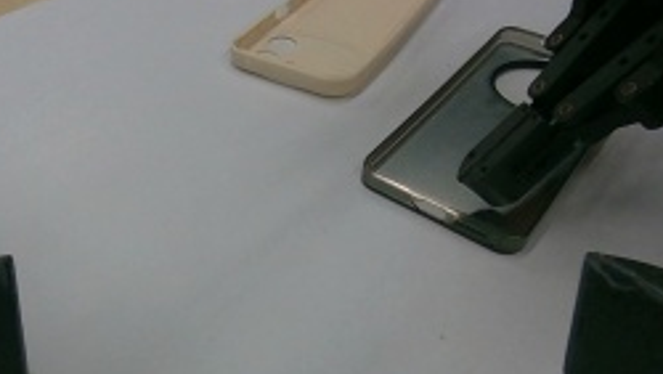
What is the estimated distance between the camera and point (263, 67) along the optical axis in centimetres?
34.0

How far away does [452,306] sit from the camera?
230mm

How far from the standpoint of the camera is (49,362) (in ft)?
0.624

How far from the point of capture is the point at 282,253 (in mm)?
242

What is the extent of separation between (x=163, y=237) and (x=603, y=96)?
7.08 inches

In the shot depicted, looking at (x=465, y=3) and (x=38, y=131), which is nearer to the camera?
(x=38, y=131)

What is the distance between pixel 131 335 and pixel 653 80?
0.205 m

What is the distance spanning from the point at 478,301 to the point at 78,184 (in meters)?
0.185

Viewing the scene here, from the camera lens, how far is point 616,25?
9.47 inches

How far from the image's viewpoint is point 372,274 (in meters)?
0.238

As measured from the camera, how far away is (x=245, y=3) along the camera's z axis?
1.349ft

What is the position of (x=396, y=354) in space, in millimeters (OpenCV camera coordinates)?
(23, 61, 211)

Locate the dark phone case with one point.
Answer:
[468,139]

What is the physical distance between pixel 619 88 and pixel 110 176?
0.214 m

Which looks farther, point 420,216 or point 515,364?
point 420,216

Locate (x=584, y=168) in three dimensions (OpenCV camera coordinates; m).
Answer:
(0.123, -0.008, 0.304)

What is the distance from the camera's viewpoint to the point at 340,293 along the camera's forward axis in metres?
0.229

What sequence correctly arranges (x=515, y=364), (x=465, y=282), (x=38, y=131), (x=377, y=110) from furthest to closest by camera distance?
(x=377, y=110)
(x=38, y=131)
(x=465, y=282)
(x=515, y=364)
